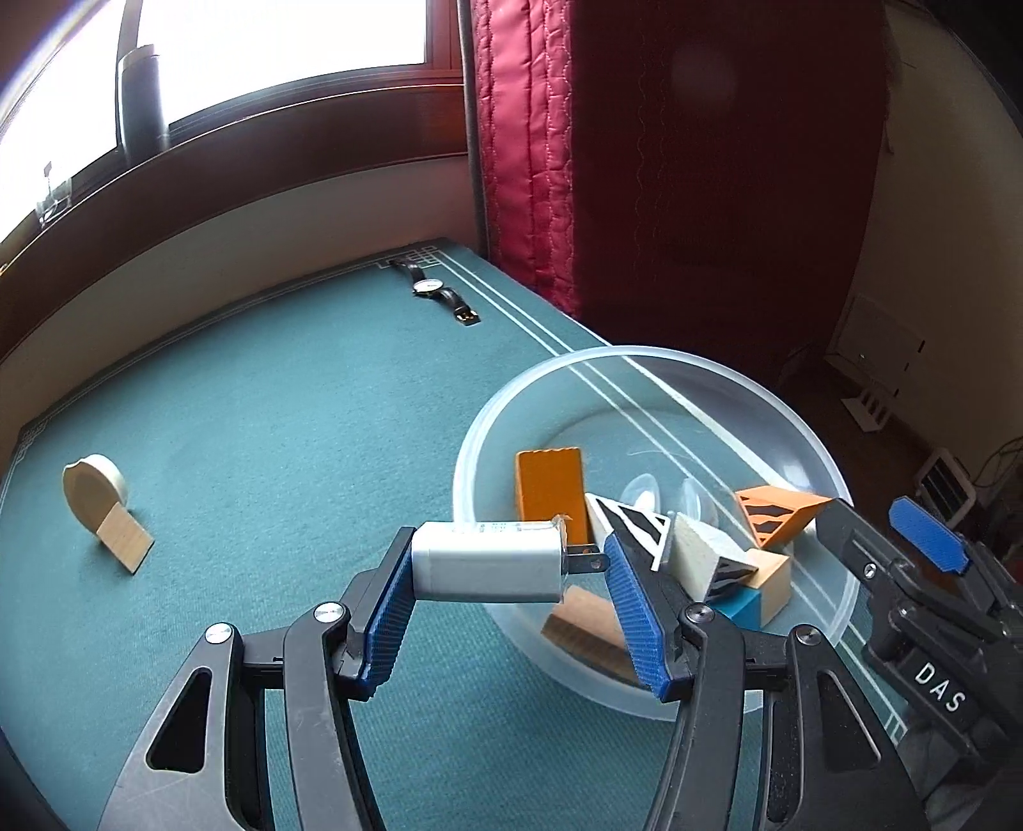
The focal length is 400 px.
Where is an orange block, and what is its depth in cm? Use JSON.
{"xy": [548, 477], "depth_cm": 17.7}
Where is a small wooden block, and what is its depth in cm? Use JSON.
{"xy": [772, 578], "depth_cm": 15.4}
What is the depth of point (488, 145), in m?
0.358
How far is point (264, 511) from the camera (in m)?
0.199
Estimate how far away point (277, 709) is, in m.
0.123
